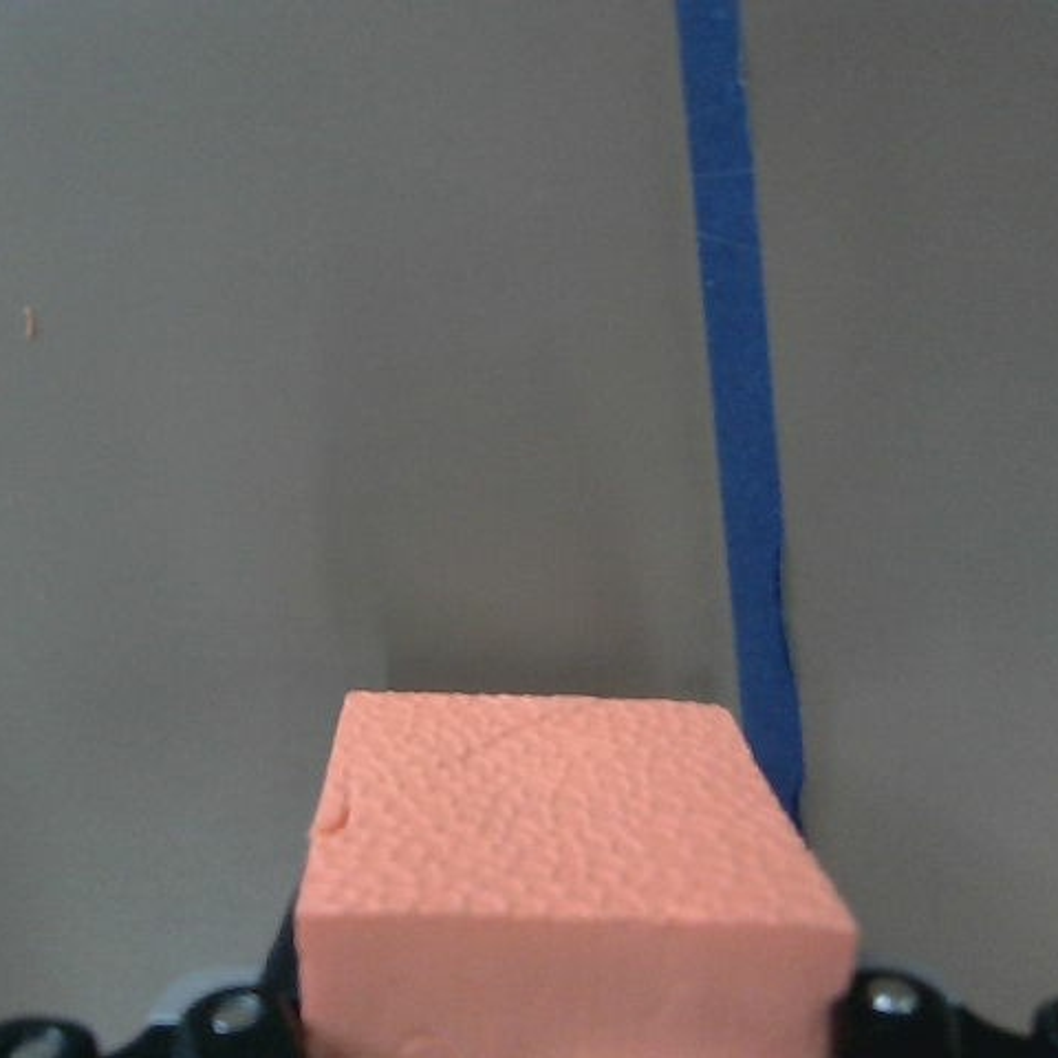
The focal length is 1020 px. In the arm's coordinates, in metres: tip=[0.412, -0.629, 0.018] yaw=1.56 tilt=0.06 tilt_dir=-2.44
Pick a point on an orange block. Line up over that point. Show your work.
Orange block: at (545, 876)
Spot straight below the gripper: (530, 901)
Error right in the image ≈ 0.001 m
Error up in the image ≈ 0.020 m
Image right, in the arm's axes = (cos(yaw), sin(yaw)) = (cos(1.56), sin(1.56)) = (0.011, 1.000)
Image up, in the arm's axes = (-sin(yaw), cos(yaw)) = (-1.000, 0.011)
Move = error right × image right + error up × image up = 0.001 × (0.011, 1.000) + 0.020 × (-1.000, 0.011) = (-0.020, 0.001) m
New position = tip + move = (0.412, -0.629) + (-0.020, 0.001) = (0.392, -0.628) m
Length of the move = √((-0.020)² + 0.001²) = 0.02002 m
Lined up already (within 0.02 m)? 0.02002 ≥ 0.02, so no
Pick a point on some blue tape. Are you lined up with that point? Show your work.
Blue tape: at (710, 38)
Spot straight below the gripper: (530, 901)
Error right in the image ≈ 0.032 m
Error up in the image ≈ 0.135 m
Image right, in the arm's axes = (cos(yaw), sin(yaw)) = (cos(1.56), sin(1.56)) = (0.011, 1.000)
Image up, in the arm's axes = (-sin(yaw), cos(yaw)) = (-1.000, 0.011)
Move = error right × image right + error up × image up = 0.032 × (0.011, 1.000) + 0.135 × (-1.000, 0.011) = (-0.135, 0.033) m
New position = tip + move = (0.412, -0.629) + (-0.135, 0.033) = (0.277, -0.596) m
Length of the move = √((-0.135)² + 0.033²) = 0.139 m
Lined up (within 0.02 m)? 0.139 ≥ 0.02, so no
